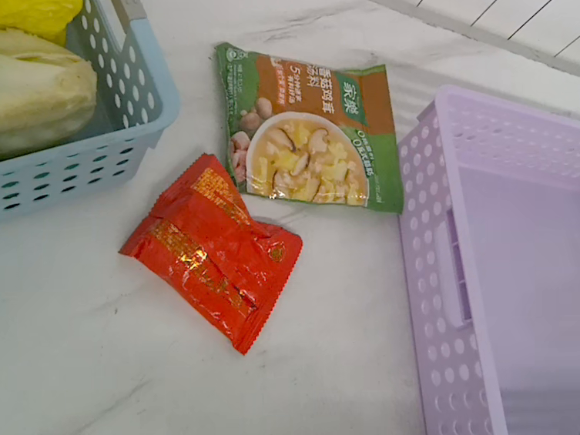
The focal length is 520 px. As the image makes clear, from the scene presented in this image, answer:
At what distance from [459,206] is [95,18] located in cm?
25.8

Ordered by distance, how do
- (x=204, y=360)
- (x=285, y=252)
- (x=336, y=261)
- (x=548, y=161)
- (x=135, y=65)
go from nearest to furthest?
(x=135, y=65) → (x=204, y=360) → (x=285, y=252) → (x=336, y=261) → (x=548, y=161)

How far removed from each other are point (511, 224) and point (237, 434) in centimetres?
30.2

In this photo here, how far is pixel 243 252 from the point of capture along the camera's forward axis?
0.337 m

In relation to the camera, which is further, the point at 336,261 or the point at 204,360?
the point at 336,261

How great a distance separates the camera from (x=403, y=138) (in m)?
0.421

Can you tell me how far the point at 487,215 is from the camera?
0.466m

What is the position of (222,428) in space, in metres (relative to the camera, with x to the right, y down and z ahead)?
(-0.040, 0.115, 0.318)

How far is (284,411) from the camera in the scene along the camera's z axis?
13.28 inches

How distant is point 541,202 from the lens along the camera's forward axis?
0.503 meters

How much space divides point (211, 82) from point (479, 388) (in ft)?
0.882

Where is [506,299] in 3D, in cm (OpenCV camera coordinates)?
(18.2, 6.2, 44.6)

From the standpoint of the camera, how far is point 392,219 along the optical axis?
1.384ft

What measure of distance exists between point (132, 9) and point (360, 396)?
0.891ft

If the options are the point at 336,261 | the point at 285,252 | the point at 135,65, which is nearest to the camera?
the point at 135,65

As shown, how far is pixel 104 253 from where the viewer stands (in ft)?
1.047

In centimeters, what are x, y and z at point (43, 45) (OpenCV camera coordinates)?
(-13.5, -8.9, 27.5)

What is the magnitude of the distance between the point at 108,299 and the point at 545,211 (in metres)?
0.402

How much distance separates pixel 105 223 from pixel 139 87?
8.6cm

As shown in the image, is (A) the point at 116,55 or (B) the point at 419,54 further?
(B) the point at 419,54

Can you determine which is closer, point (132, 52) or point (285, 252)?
point (132, 52)

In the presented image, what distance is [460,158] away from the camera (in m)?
0.463

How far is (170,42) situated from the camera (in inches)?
15.35
